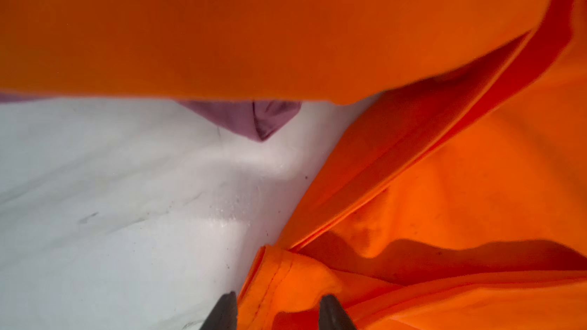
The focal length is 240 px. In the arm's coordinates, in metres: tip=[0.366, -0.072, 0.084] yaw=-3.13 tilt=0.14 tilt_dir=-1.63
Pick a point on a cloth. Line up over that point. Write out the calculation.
Cloth: pixel (456, 223)
Going straight down, the gripper lands at: (281, 264)
Gap right in the image ≈ 0.109 m
Gap up in the image ≈ 0.003 m
Image right, in the arm's axes = (cos(yaw), sin(yaw)) = (cos(-3.13), sin(-3.13)) = (-1.000, -0.012)
Image up, in the arm's axes = (-sin(yaw), cos(yaw)) = (0.012, -1.000)
Move = gap right × image right + gap up × image up = 0.109 × (-1.000, -0.012) + 0.003 × (0.012, -1.000) = (-0.109, -0.004) m
Goal = tip + move = (0.366, -0.072) + (-0.109, -0.004) = (0.257, -0.076) m
Length of the move = √((-0.109)² + (-0.004)²) = 0.109 m
Lined up before moving (within 0.02 m)? 0.109 ≥ 0.02, so no
